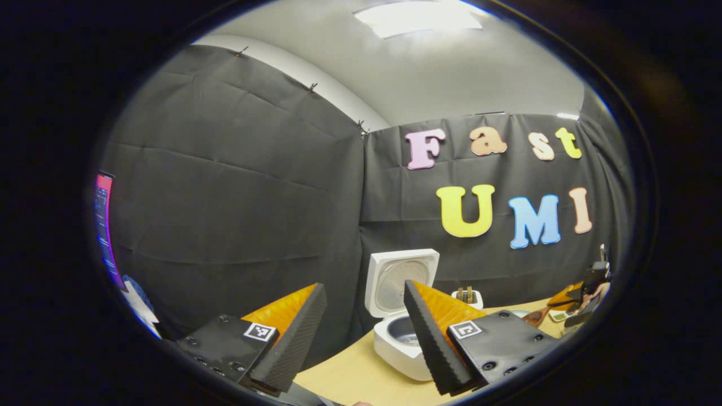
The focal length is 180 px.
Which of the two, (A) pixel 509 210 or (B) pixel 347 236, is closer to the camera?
(A) pixel 509 210

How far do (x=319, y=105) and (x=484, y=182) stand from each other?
1.255 metres

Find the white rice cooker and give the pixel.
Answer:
[395,343]

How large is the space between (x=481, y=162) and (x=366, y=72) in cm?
235.2

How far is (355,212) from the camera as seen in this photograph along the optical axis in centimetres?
129.2

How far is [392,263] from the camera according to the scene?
0.490 meters

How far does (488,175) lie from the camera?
0.874 meters

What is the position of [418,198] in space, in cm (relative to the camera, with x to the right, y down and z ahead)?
(35.8, -3.6, 110.8)

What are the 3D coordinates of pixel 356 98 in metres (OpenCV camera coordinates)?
(-0.092, -2.126, 2.725)

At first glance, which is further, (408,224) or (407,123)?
(407,123)

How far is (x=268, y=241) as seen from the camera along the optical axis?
72.4 centimetres

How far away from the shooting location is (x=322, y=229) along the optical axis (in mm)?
1027

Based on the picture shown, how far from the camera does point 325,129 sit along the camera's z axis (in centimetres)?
115.7

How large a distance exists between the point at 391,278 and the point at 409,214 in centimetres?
67.4

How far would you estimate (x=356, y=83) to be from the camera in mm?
2359

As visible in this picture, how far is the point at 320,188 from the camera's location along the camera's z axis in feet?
3.485

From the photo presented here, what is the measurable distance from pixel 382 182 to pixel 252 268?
1.045 metres

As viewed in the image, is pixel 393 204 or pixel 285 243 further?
pixel 393 204
